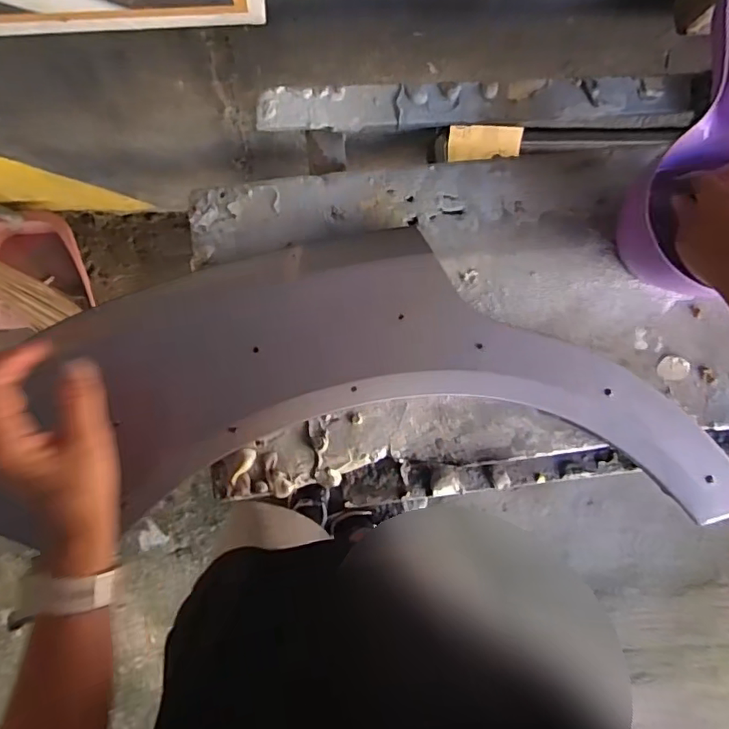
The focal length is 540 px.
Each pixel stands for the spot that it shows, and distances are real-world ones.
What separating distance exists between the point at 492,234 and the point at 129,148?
2.550ft

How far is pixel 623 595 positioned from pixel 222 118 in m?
1.593

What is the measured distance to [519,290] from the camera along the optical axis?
23.01 inches

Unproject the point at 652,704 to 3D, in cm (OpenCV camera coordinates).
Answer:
(78.0, 91.7, 158.1)

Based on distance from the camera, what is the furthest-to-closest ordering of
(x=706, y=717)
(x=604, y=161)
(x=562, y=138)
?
(x=706, y=717) > (x=562, y=138) > (x=604, y=161)

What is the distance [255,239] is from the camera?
555 millimetres

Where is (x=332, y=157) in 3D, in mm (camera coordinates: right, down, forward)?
(-37, -234, 590)

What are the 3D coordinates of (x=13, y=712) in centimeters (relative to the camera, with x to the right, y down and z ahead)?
(-22.6, 22.2, 34.9)

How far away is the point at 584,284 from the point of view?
1.952 feet

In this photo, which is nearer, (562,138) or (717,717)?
(562,138)

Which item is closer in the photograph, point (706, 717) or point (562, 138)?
point (562, 138)

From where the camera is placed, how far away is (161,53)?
2.264 ft

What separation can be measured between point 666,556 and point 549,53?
1356 mm

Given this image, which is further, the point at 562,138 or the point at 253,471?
the point at 562,138

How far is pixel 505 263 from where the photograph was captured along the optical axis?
0.584 meters

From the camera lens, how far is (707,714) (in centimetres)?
153.4

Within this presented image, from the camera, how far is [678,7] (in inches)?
25.18

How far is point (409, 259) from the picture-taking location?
555 millimetres

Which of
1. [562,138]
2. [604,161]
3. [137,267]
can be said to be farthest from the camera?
[137,267]

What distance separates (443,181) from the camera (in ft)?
1.890

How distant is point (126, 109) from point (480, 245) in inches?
24.66

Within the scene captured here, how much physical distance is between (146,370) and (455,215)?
36.9cm

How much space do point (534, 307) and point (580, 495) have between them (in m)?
1.155
